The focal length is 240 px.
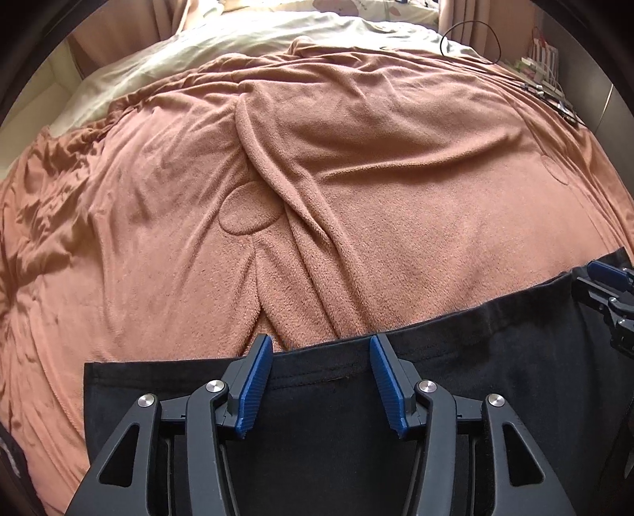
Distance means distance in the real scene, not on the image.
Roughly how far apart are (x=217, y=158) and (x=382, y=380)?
22.3cm

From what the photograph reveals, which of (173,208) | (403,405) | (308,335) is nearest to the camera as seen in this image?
(403,405)

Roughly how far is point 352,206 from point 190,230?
128 millimetres

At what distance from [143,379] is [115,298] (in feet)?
0.28

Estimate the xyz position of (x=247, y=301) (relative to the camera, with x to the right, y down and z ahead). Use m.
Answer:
(-0.043, 0.015, 0.142)

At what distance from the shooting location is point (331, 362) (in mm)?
113

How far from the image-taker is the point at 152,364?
11.8 centimetres

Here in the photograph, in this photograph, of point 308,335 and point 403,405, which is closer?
point 403,405

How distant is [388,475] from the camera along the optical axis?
84mm

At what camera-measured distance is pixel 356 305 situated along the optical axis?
136 mm

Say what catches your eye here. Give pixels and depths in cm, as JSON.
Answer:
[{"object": "black garment", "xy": [317, 416], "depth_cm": 10.3}, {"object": "rust-brown fleece blanket", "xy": [357, 179], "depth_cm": 17.7}]

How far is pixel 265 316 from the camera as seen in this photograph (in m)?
0.14

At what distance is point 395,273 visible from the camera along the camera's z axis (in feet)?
0.46

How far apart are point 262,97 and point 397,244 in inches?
8.54

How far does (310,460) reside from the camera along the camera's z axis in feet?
0.31

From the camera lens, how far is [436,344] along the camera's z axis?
11.0 centimetres

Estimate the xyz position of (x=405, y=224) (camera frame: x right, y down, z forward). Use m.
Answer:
(0.058, -0.034, 0.155)

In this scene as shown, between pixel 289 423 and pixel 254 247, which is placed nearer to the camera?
pixel 289 423
